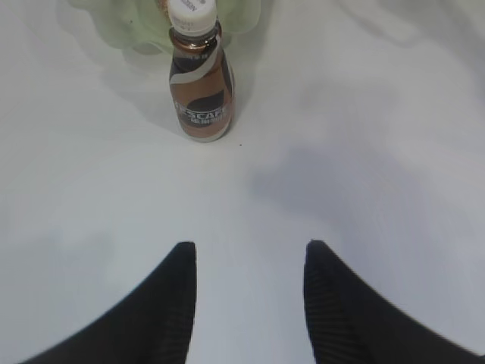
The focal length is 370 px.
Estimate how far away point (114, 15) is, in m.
0.420
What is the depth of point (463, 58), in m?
0.428
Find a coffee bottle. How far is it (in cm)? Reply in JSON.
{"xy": [201, 72], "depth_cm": 28.4}
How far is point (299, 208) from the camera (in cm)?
36.2
